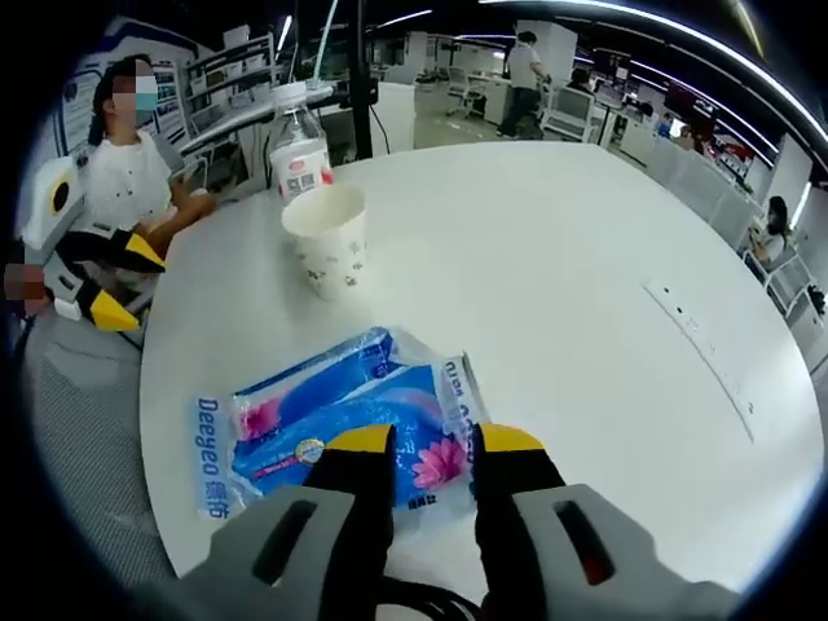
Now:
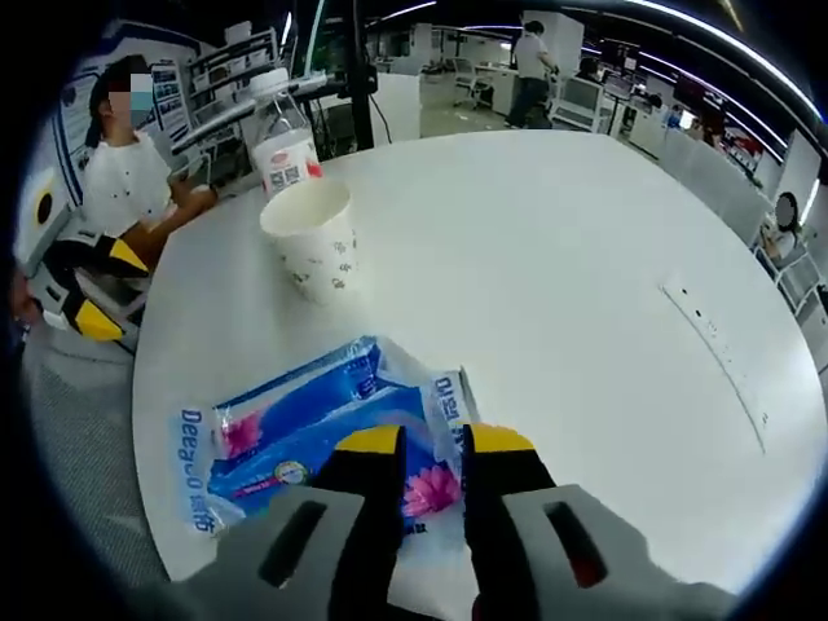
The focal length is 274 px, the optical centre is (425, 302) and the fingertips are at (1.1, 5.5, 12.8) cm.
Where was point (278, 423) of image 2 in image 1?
[297, 406]
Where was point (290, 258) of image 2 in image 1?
[309, 256]
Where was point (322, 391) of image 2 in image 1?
[338, 376]
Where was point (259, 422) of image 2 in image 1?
[278, 406]
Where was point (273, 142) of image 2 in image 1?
[289, 150]
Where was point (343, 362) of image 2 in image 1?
[357, 350]
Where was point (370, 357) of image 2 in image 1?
[383, 345]
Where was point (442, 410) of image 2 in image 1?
[450, 388]
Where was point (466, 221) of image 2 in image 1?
[466, 228]
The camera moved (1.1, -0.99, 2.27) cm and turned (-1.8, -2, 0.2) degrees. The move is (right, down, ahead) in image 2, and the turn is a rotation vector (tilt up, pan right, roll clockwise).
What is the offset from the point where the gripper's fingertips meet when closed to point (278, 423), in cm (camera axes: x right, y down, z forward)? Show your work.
In image 1: (297, 406)
Lens distortion: too large to triangulate
Estimated depth ≈ 13.4 cm
Right of the camera ≈ -8.7 cm
Down from the camera ≈ 7.2 cm
Offset = (right, down, depth) - fingertips = (-8.7, 7.2, 13.4) - (1.1, 5.5, 12.8) = (-9.8, 1.7, 0.6) cm
Would the fingertips close on that exact spot? no
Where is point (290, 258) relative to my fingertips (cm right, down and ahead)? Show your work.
In image 1: (309, 256)
Lens distortion: too large to triangulate
Estimated depth ≈ 16.2 cm
Right of the camera ≈ -8.9 cm
Down from the camera ≈ -2.9 cm
Offset = (right, down, depth) - fingertips = (-8.9, -2.9, 16.2) - (1.1, 5.5, 12.8) = (-10.0, -8.4, 3.4) cm
Would the fingertips close on that exact spot? no
